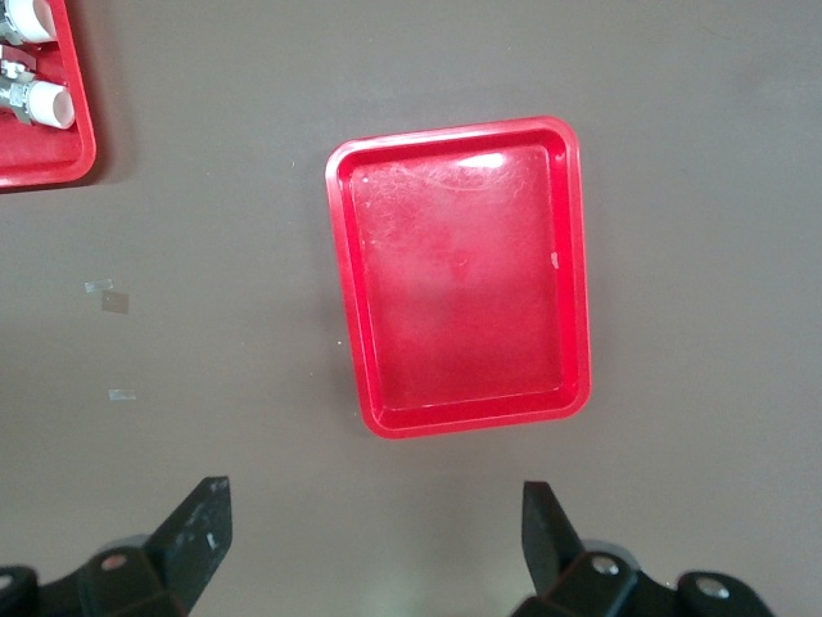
How far must the end effector move forward until its tips are level with the tray seen at x=457, y=221 in mm? Just the number.
=> 400
Before approaching the tray seen at x=457, y=221, how far must I move horizontally and vertically to be lined up in mm? Just the number. Positive means left and down.
=> (-63, -112)
